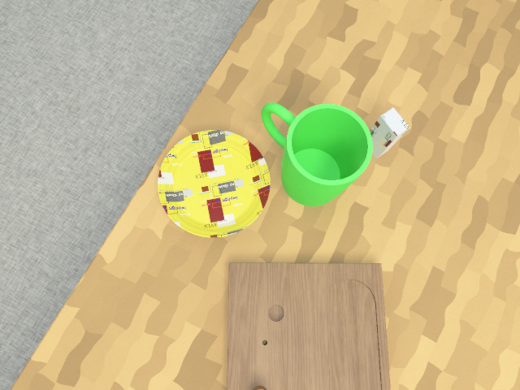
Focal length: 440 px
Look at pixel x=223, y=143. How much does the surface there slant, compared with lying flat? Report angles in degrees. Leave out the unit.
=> 41
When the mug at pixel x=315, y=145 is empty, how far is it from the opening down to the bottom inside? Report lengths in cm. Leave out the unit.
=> 9.4
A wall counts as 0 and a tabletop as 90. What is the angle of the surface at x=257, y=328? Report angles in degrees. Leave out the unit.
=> 90
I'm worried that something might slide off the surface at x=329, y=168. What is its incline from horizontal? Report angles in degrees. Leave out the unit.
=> 0
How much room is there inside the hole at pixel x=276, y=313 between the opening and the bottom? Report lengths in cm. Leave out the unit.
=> 0.8
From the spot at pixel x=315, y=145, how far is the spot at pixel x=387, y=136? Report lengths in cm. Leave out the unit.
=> 7.7
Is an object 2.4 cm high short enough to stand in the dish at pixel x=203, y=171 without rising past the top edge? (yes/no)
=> No.
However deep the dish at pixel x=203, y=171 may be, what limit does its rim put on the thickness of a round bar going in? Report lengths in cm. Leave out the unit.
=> 11.6
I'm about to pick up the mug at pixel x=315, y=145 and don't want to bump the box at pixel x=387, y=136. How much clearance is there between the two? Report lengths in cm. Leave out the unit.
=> 3.5
